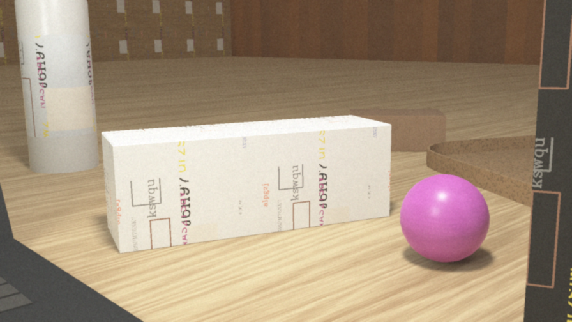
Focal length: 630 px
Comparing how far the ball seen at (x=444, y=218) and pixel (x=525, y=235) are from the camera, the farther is pixel (x=525, y=235).
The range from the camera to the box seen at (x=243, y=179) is 461 mm.
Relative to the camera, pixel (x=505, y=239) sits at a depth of 456 mm.
